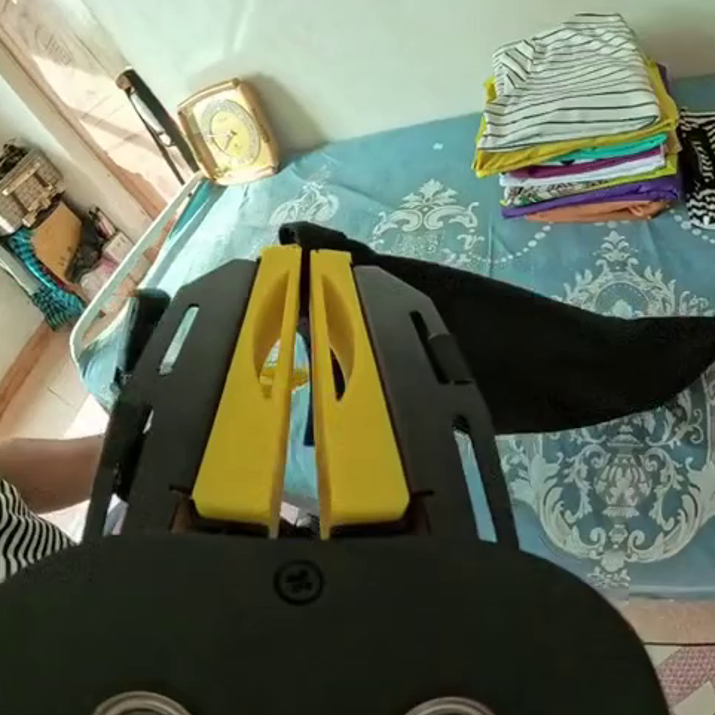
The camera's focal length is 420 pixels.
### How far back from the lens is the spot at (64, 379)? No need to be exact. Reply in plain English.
2.17 m from the camera.

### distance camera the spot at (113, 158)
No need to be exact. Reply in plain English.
Around 1.71 m.

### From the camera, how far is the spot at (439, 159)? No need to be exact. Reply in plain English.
About 0.85 m.

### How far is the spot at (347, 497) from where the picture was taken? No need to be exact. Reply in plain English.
Its depth is about 0.07 m.

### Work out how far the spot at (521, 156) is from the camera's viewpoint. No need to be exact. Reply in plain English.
It's 0.52 m away.

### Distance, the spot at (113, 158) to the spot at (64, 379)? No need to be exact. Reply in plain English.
1.39 m or so.

